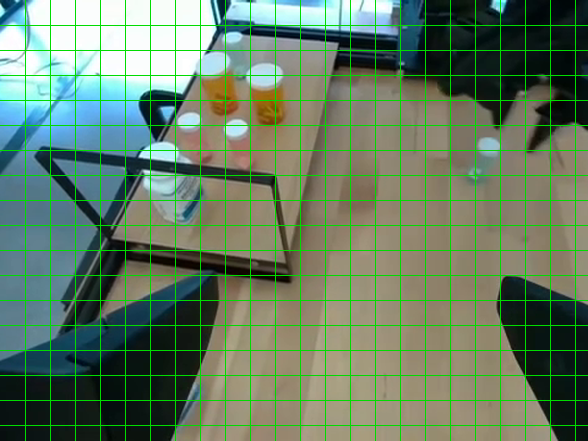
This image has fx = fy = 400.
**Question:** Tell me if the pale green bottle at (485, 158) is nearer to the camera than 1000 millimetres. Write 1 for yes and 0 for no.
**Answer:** 1

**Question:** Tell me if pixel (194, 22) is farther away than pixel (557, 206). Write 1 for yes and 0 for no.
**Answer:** 1

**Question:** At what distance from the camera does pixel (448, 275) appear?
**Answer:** Approximately 444 millimetres.

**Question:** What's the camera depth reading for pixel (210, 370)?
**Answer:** Approximately 407 millimetres.

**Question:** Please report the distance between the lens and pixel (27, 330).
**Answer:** Approximately 1349 millimetres.

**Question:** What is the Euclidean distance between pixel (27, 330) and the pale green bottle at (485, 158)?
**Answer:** Approximately 1475 millimetres.

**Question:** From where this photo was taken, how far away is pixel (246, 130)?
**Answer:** Approximately 444 millimetres.

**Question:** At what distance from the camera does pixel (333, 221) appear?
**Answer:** Approximately 496 millimetres.

